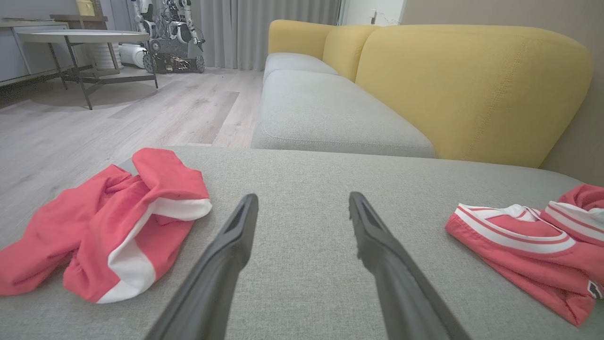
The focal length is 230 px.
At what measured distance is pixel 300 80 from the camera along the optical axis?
117.4cm

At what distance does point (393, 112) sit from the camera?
90.6 cm

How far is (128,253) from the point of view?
189 millimetres

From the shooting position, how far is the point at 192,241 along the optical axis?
9.96 inches

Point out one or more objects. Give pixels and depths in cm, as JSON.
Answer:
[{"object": "table", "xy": [85, 38], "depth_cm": 137.3}, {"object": "shorts", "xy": [109, 226], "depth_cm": 19.6}, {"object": "jersey", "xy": [524, 241], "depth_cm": 24.6}]

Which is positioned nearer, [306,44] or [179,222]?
[179,222]

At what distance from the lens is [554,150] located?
0.670 m

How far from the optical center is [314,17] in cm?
321.0

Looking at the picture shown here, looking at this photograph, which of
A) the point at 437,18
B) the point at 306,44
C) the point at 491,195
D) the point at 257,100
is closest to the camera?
the point at 491,195

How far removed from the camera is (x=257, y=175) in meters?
0.373

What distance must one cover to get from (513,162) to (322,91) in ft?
2.329

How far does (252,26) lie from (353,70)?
234.5cm

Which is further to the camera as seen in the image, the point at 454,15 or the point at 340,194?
the point at 454,15

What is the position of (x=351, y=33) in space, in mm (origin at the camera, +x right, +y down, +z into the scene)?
(367, -1094, 1693)

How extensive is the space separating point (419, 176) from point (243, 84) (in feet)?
8.426

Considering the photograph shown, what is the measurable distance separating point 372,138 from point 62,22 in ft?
9.387

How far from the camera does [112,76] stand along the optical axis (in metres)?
2.301

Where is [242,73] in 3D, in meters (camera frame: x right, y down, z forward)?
(-0.823, -1.470, 3.166)
